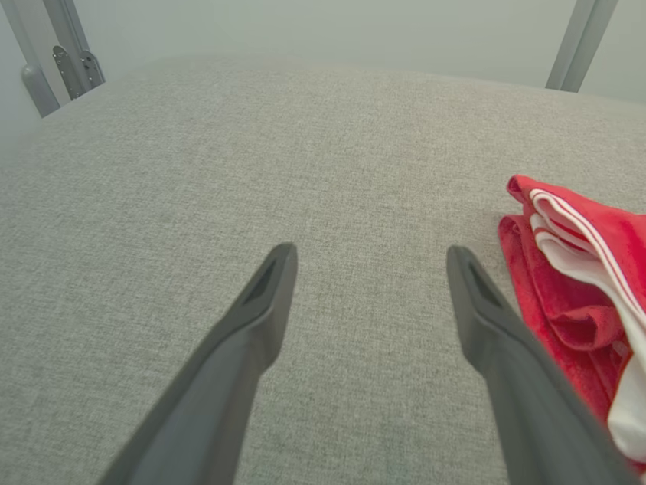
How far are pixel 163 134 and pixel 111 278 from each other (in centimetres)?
14.7

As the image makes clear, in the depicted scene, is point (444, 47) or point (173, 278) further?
point (444, 47)

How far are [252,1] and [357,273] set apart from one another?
718 millimetres

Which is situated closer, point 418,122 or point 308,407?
point 308,407

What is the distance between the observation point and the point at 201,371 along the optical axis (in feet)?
0.227

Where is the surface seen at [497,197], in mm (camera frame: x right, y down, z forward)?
(118, -31, 238)

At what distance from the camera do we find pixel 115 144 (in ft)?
0.987

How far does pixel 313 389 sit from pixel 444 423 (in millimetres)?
58

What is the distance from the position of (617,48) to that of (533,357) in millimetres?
850

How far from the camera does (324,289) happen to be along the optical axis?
196 millimetres

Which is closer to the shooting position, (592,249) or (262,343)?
(262,343)

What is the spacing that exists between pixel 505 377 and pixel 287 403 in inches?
4.55

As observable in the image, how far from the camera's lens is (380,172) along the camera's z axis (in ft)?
0.852

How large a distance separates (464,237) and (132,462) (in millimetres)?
198

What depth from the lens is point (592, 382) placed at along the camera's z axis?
155mm

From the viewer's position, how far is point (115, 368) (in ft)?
0.579

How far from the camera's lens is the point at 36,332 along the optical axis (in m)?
0.190

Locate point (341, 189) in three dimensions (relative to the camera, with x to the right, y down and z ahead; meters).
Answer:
(0.013, -0.036, 0.247)

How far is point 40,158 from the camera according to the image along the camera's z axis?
294 millimetres

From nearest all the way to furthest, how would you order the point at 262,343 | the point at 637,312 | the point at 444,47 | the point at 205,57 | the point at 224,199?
the point at 262,343 → the point at 637,312 → the point at 224,199 → the point at 205,57 → the point at 444,47

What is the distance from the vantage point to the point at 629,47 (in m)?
0.617

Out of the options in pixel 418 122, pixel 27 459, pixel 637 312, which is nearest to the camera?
pixel 637 312

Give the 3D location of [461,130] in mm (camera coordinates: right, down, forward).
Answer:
(117, -95, 301)
